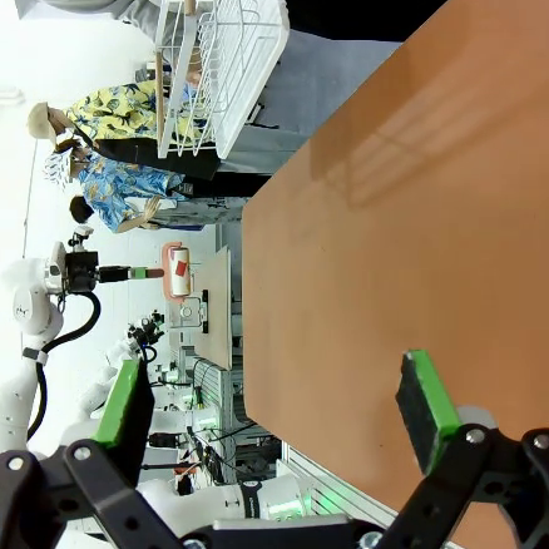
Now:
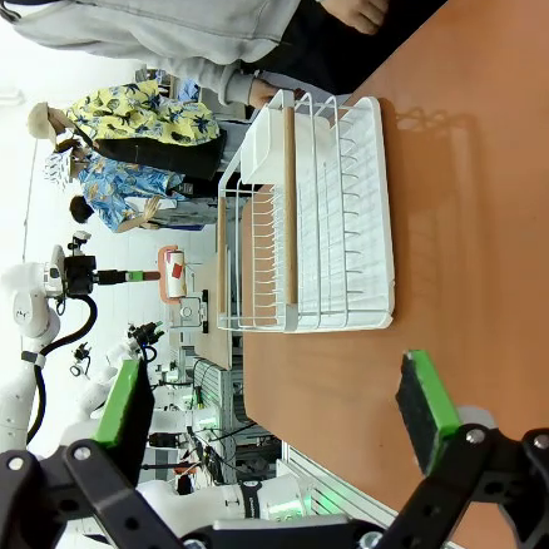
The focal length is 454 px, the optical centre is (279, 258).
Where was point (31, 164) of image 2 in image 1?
[31, 164]
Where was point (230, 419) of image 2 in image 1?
[229, 419]
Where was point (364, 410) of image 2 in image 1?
[364, 410]
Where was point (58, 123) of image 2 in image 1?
[58, 123]
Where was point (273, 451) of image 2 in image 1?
[273, 451]
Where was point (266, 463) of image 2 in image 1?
[266, 463]
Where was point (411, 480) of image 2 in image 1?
[411, 480]
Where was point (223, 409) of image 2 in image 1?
[223, 409]
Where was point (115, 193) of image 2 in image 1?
[115, 193]
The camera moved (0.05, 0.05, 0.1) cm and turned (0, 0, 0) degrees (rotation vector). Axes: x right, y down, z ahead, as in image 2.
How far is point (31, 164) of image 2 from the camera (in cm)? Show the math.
Same point in image 1: (31, 164)
Lens distortion: too large to triangulate
Estimated depth ≈ 413.8 cm
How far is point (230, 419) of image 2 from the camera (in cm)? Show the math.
Same point in image 1: (229, 419)
Lens distortion: too large to triangulate
Estimated depth ≈ 207.4 cm
